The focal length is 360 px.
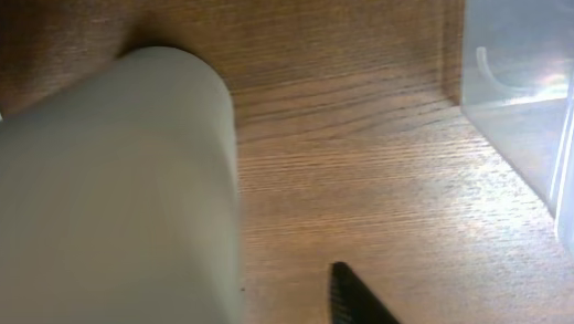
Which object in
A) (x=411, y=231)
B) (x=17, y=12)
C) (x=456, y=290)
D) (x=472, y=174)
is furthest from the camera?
(x=456, y=290)

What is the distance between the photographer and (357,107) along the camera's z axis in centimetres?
19.0

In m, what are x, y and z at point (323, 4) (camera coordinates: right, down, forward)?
(0.017, -0.073, 0.165)

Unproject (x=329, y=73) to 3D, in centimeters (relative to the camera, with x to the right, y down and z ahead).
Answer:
(2.1, -4.5, 18.1)

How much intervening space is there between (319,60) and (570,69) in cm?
12.8

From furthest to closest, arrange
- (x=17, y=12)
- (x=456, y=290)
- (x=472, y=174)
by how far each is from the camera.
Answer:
1. (x=456, y=290)
2. (x=472, y=174)
3. (x=17, y=12)

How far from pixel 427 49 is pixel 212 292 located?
155 millimetres

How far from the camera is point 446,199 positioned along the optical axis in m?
0.22

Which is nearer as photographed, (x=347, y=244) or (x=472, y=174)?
(x=472, y=174)

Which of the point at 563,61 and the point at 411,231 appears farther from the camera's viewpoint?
the point at 411,231

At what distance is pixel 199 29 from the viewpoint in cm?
16.9

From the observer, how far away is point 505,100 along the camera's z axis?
189 mm

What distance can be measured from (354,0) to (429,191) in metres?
0.12

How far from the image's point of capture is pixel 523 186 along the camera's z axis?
0.710 feet

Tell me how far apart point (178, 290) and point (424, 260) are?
0.21 m

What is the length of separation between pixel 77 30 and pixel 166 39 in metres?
0.04

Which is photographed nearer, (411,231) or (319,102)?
(319,102)

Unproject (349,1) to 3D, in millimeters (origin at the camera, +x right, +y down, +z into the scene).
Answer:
(29, -75, 165)

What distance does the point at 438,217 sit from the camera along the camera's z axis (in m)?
0.23

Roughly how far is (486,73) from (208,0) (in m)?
0.14

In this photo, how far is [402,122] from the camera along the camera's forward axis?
0.19 m

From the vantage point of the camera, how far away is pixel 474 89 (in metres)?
0.18

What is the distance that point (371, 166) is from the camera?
208mm
